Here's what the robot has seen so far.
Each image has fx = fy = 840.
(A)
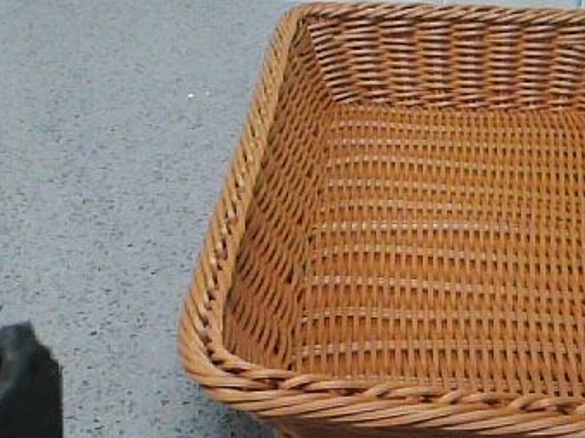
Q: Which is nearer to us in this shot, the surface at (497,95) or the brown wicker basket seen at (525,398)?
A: brown wicker basket seen at (525,398)
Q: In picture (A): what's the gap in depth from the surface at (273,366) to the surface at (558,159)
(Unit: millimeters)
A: 144
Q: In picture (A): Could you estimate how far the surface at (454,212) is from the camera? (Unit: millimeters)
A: 443
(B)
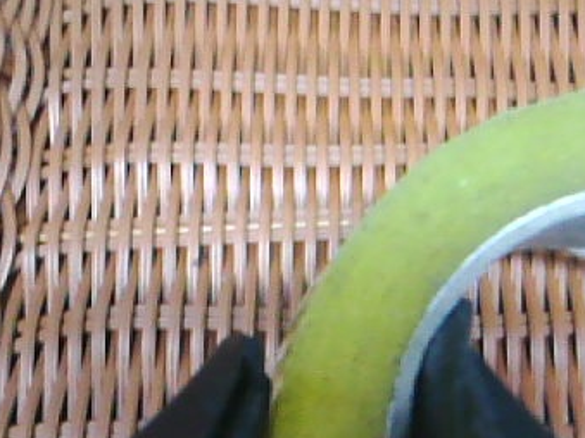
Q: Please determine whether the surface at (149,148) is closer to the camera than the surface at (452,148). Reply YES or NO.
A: NO
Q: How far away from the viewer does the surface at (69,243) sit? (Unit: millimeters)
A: 198
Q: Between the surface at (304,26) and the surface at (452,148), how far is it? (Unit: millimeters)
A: 113
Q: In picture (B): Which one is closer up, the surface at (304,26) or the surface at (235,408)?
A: surface at (235,408)
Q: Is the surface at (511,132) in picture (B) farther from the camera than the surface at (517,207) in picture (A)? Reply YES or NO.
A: NO
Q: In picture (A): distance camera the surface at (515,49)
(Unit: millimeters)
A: 525
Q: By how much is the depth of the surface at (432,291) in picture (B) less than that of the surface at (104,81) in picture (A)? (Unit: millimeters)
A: 476
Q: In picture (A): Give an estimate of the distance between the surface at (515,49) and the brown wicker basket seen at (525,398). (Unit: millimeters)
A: 315
